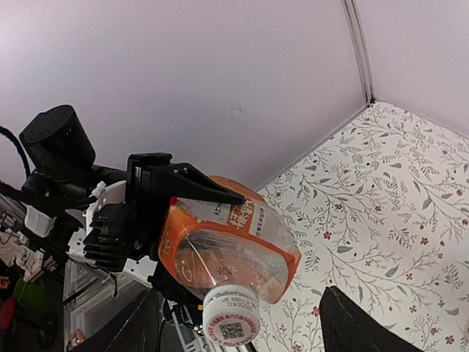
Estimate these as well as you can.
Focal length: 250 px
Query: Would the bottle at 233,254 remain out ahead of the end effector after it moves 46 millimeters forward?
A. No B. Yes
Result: B
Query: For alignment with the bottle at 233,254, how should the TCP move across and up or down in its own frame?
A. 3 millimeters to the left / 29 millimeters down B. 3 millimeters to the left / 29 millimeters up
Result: A
